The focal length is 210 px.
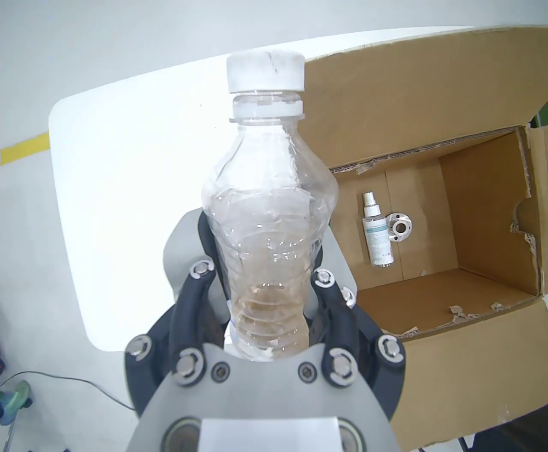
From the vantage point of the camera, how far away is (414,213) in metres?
0.39

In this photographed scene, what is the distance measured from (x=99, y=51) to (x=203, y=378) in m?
1.04

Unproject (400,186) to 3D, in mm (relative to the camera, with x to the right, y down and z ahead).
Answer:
(258, -79, 387)

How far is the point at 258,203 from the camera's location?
0.285ft

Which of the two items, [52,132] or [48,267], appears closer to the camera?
[52,132]

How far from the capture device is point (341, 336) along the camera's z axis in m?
0.07

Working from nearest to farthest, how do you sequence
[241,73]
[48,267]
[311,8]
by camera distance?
[241,73] < [311,8] < [48,267]

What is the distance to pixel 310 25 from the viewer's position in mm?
513

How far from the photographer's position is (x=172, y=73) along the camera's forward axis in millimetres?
399

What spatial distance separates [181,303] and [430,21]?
2.226 ft

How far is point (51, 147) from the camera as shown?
42.8 centimetres

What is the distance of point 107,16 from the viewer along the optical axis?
2.066 ft

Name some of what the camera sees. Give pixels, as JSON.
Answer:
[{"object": "clear plastic bottle", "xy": [267, 201]}]

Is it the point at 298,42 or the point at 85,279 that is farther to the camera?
the point at 85,279

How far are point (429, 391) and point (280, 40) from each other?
0.78m

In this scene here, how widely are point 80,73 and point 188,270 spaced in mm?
1001

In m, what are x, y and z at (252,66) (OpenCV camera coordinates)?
(-0.005, -0.059, 0.073)

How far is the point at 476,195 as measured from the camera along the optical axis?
317 millimetres
